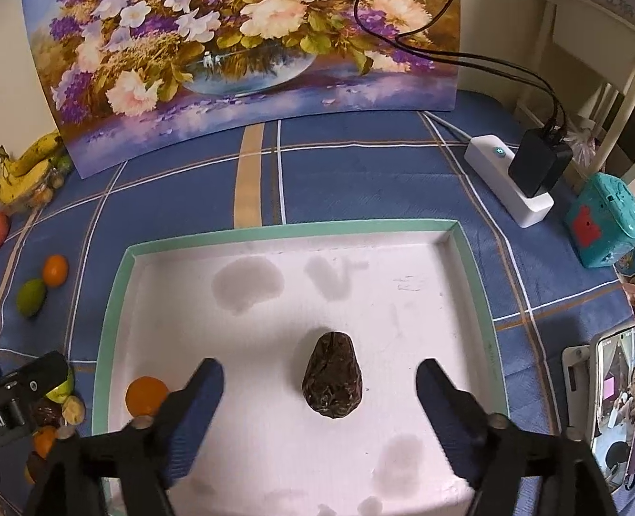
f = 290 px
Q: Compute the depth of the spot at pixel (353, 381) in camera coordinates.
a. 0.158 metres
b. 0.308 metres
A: a. 0.158 metres
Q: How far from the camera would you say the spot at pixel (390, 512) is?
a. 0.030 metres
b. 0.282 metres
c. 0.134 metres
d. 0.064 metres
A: c. 0.134 metres
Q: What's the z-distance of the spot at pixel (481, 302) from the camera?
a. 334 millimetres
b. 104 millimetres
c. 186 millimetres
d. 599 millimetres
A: c. 186 millimetres
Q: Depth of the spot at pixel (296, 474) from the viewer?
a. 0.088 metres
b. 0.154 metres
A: b. 0.154 metres
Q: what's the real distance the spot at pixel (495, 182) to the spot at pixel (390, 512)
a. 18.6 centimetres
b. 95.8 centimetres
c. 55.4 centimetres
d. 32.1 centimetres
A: d. 32.1 centimetres
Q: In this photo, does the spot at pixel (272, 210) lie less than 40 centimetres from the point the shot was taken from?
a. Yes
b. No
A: a. Yes
